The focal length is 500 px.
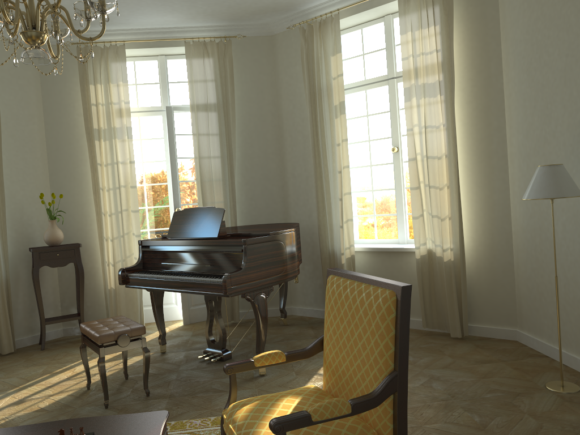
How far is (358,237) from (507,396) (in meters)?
2.85

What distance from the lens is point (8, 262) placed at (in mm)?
5454

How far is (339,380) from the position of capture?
88.9 inches

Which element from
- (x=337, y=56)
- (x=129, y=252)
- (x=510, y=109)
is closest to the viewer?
(x=510, y=109)

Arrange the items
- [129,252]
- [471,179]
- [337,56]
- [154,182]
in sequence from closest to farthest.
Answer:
[471,179]
[337,56]
[129,252]
[154,182]

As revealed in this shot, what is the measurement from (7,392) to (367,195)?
4076mm

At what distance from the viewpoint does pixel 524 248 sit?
14.5ft

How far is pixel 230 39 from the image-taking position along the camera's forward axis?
6171 millimetres

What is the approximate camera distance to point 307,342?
5.04 metres

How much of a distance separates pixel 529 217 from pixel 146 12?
4414mm

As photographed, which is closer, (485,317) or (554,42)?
(554,42)

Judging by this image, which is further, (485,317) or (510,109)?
(485,317)

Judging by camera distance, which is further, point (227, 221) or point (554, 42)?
point (227, 221)

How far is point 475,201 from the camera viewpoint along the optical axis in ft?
15.7

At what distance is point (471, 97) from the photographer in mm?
4735

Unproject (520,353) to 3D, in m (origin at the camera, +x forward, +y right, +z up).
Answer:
(4.26, 1.95, -1.16)

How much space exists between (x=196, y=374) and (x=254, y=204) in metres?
2.47

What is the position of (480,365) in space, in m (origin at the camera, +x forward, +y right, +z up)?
(4.06, 1.54, -1.19)

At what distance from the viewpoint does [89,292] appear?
609 cm

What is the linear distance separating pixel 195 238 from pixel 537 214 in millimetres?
2945

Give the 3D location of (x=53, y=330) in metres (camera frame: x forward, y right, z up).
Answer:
(5.99, -2.82, -1.35)

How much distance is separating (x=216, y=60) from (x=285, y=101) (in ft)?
3.11

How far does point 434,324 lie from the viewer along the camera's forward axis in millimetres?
5057
